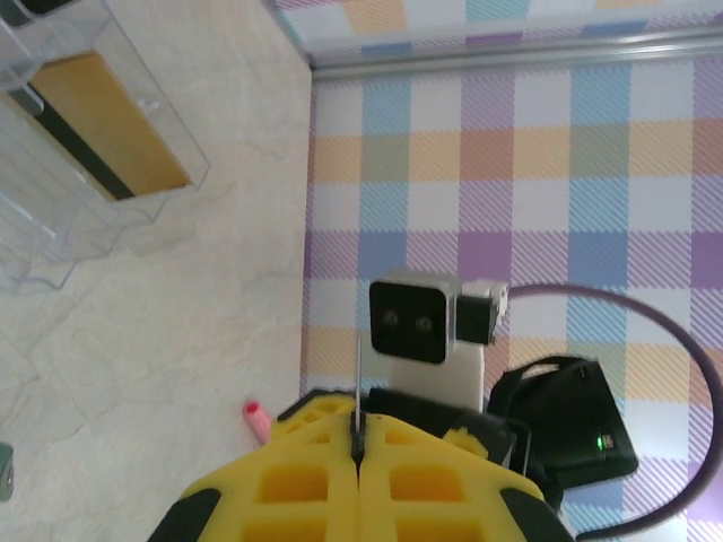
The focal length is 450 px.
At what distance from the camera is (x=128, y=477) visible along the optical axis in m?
0.358

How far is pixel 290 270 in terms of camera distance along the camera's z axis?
2.259 ft

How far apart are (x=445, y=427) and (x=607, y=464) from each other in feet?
0.408

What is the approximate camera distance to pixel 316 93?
83.7 cm

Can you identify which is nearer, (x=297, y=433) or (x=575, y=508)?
(x=297, y=433)

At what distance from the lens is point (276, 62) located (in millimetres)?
617

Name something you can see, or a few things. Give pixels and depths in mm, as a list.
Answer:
- orange card (113, 136): 231 mm

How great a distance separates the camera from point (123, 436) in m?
0.352

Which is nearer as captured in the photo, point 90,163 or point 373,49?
point 90,163

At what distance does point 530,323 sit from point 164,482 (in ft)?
1.875

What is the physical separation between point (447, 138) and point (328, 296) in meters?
0.352

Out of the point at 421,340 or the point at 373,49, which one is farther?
the point at 373,49

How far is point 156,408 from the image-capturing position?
0.390m

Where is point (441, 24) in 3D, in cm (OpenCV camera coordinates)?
(13.4, -38.5, 68.3)

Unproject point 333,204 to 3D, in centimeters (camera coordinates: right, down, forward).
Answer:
(-3.9, -12.4, 82.0)

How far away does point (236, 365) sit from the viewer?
1.734ft

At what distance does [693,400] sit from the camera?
665 mm

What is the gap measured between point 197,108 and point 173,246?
0.142 meters
